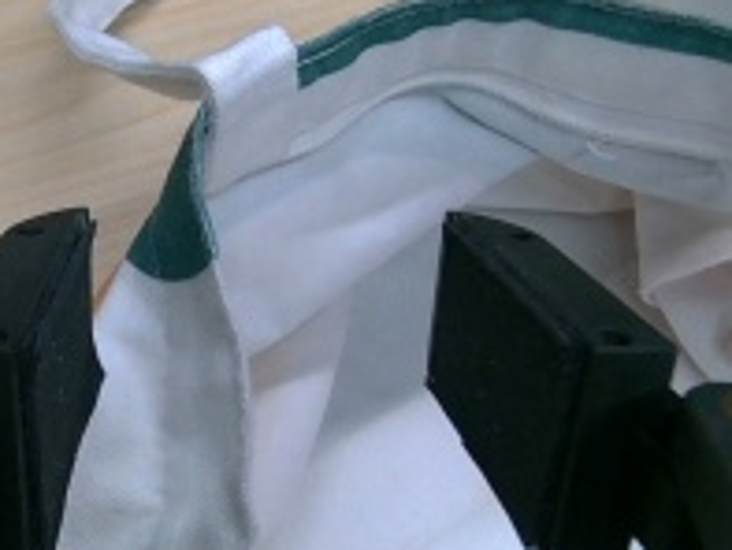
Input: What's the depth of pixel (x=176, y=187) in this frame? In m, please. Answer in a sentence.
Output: Seen from the camera, pixel (x=176, y=187) lies at a depth of 0.150 meters.
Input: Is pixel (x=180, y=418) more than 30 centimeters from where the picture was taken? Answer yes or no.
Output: No
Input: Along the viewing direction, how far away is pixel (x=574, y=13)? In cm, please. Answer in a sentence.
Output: In camera coordinates, pixel (x=574, y=13) has a depth of 20.2 centimeters.
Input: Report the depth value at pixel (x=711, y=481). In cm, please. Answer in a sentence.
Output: Along the camera's viewing axis, pixel (x=711, y=481) is 7.3 centimeters out.
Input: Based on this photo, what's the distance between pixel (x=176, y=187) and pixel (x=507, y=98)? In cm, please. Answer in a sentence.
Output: The distance from pixel (x=176, y=187) to pixel (x=507, y=98) is 10.4 centimeters.
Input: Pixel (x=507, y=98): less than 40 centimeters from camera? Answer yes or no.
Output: Yes
